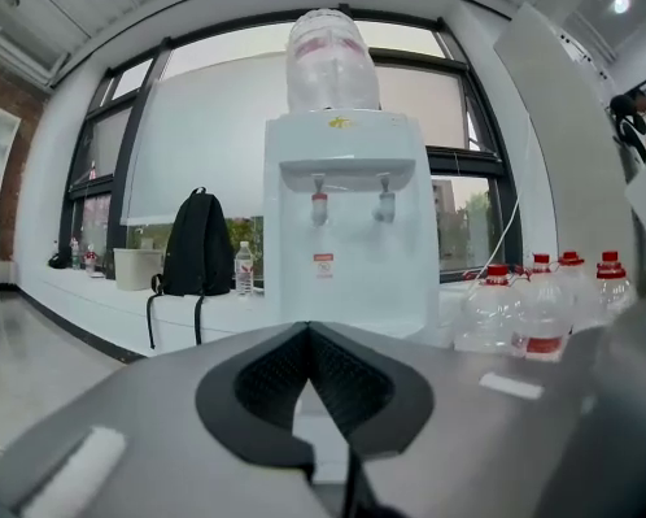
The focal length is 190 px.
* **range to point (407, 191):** 331 mm
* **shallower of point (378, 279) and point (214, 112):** Point (378, 279)
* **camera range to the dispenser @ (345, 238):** 343 mm
